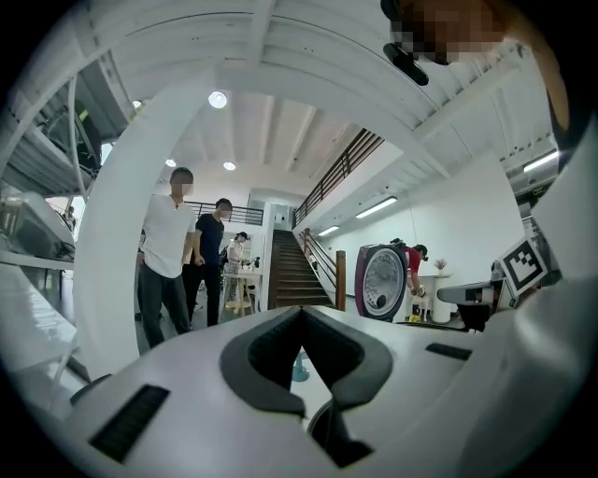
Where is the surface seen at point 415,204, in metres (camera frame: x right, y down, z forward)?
(2.432, -0.695, 2.426)

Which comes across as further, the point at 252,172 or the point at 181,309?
the point at 252,172

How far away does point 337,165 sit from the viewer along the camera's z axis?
3417mm

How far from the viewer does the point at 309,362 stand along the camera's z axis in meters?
0.463

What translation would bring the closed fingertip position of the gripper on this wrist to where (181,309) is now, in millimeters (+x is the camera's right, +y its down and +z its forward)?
(-897, 491, 709)

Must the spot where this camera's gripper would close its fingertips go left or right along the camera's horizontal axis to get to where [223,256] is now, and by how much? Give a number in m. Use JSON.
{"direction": "left", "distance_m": 1.423}

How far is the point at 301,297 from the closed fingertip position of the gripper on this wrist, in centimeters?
297.4

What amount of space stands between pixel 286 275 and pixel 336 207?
2.091 metres

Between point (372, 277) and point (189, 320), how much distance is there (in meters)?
1.333

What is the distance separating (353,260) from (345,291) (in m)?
1.521

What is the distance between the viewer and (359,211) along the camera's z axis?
11.957 ft

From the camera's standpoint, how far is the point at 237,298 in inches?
84.58

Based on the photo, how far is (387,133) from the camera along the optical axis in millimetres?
1246

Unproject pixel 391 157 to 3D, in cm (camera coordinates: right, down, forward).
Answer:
(135.3, -118.0, 167.3)

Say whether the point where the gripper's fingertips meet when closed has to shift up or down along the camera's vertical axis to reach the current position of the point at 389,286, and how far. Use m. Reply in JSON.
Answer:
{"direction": "down", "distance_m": 0.124}

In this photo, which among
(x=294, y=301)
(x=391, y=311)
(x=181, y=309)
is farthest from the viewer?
(x=294, y=301)

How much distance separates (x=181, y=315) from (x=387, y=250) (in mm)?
1368

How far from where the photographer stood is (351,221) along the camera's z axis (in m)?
4.244

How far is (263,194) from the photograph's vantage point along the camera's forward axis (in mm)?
5841

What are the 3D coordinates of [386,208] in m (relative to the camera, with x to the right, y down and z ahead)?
(2.170, -0.733, 3.149)

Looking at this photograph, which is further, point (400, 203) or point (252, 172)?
point (252, 172)

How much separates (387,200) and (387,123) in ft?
5.438

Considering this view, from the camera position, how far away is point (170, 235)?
0.804 meters

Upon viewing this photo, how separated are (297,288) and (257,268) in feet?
3.324

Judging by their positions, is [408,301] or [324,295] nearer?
[408,301]

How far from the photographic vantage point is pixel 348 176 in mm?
2738

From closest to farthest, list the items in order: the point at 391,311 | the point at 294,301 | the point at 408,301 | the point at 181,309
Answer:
the point at 391,311, the point at 181,309, the point at 408,301, the point at 294,301
